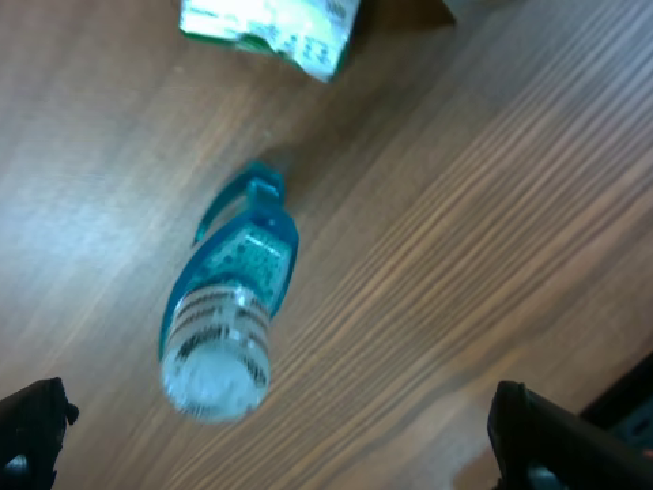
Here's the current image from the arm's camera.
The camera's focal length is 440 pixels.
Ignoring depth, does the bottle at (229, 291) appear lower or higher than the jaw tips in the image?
The bottle at (229, 291) is higher in the image.

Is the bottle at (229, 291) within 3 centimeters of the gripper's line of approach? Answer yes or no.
yes

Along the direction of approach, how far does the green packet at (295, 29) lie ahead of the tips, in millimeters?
Roughly 178 millimeters ahead of the tips.

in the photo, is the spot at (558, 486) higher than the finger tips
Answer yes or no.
No.

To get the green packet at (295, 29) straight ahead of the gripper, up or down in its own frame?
Go up.

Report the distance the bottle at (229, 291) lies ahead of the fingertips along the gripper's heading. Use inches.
The bottle at (229, 291): 1.9 inches.

